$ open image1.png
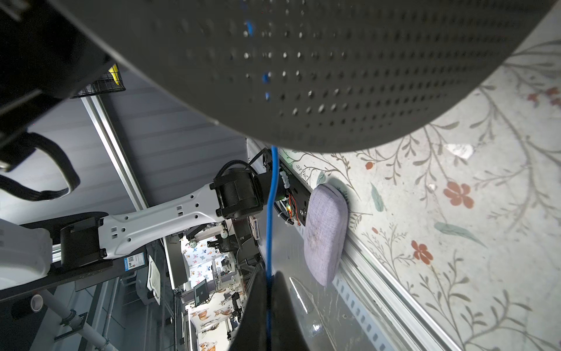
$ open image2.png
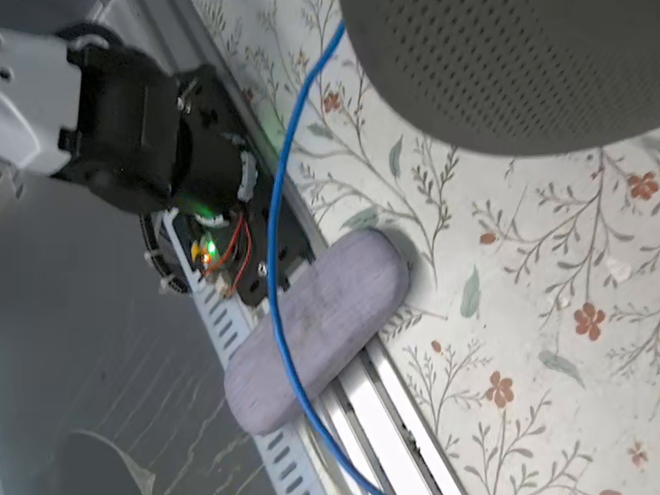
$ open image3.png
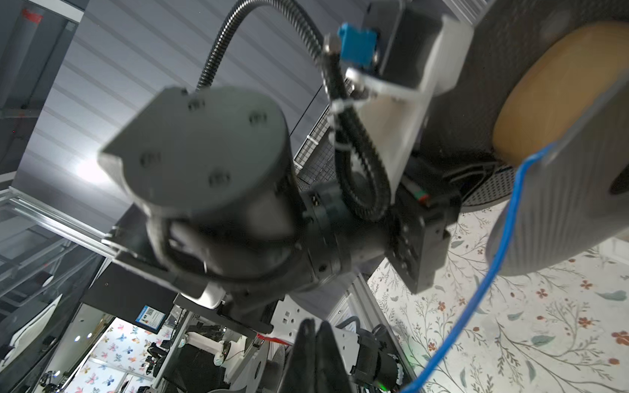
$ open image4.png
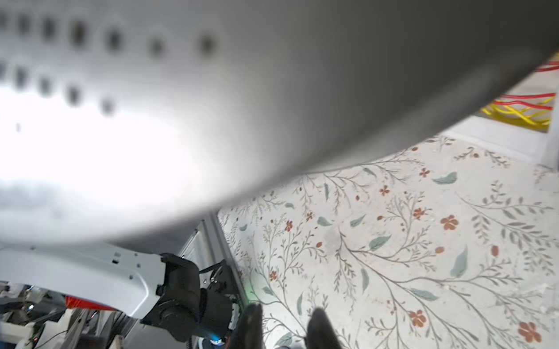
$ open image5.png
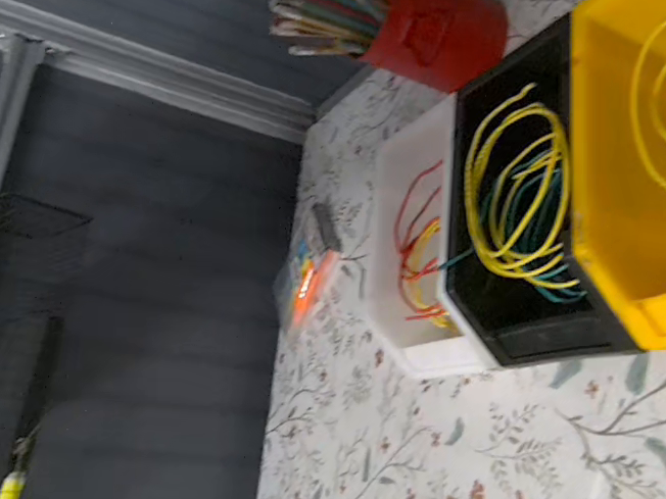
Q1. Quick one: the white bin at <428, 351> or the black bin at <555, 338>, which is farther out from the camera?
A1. The white bin

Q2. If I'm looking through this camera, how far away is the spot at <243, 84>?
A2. About 1.007 metres

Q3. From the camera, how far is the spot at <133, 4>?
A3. About 0.859 metres

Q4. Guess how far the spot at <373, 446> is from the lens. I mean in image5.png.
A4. About 0.658 metres

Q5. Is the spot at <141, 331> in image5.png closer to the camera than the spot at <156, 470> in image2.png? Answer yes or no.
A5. No

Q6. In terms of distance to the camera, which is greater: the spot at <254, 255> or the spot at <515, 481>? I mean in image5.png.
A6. The spot at <254, 255>

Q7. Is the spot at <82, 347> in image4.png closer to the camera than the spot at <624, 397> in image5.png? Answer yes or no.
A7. No

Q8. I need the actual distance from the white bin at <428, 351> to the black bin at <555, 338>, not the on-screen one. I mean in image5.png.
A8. About 0.139 metres

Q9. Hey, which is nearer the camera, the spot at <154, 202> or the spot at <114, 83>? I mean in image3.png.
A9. The spot at <154, 202>

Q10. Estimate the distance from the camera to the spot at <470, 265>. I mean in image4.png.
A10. About 0.283 metres

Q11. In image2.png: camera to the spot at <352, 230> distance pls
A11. About 0.421 metres

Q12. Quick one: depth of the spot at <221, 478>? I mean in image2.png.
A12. About 0.456 metres

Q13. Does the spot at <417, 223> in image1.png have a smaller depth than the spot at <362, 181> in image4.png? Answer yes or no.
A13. Yes

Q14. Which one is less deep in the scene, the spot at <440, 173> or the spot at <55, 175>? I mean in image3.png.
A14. The spot at <440, 173>

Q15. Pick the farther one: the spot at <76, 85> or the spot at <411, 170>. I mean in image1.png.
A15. The spot at <411, 170>

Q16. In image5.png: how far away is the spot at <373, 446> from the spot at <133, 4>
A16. About 0.565 metres

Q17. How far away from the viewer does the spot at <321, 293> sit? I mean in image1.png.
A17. About 0.389 metres

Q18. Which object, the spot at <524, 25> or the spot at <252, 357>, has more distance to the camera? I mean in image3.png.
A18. The spot at <252, 357>

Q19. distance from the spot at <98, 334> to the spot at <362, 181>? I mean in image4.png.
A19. About 0.921 metres

